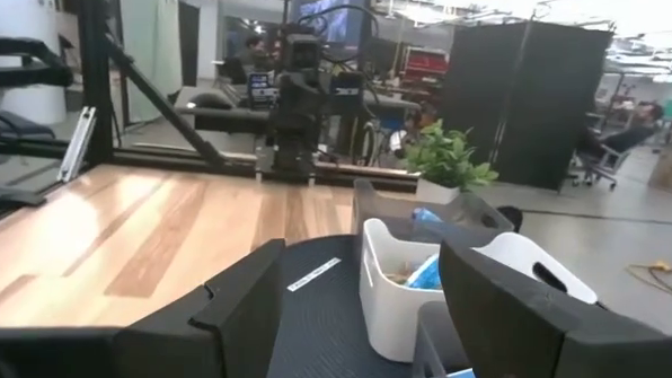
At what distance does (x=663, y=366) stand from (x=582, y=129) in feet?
15.108

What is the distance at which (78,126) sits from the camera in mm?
650

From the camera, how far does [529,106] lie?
3795 mm

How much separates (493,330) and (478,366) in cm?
1.3

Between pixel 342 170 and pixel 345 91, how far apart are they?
0.819ft

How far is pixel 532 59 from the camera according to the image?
3681 millimetres

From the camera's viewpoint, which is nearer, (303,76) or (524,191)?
(303,76)

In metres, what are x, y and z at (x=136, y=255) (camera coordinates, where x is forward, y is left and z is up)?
(0.429, 0.236, -0.079)

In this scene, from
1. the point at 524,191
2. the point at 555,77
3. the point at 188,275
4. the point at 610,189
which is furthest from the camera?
the point at 610,189

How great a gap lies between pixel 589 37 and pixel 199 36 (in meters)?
4.090

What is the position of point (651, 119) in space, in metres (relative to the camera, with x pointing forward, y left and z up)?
(4.202, -3.582, 0.794)

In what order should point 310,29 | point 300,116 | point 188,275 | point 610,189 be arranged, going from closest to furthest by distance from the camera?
point 188,275, point 310,29, point 300,116, point 610,189

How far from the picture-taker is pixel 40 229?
44.8 cm

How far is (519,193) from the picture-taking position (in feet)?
13.194

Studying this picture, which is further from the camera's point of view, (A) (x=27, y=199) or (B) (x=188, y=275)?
(A) (x=27, y=199)

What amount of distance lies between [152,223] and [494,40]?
4106 mm

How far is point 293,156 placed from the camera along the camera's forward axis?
75.2cm

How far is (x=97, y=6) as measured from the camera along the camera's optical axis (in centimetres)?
60.8

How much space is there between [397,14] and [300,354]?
440.4 centimetres

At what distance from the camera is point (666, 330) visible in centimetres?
202.8

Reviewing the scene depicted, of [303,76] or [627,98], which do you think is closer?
[303,76]

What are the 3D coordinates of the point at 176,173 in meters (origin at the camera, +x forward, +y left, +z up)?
(0.717, 0.315, 0.031)

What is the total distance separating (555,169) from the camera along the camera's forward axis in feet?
13.100
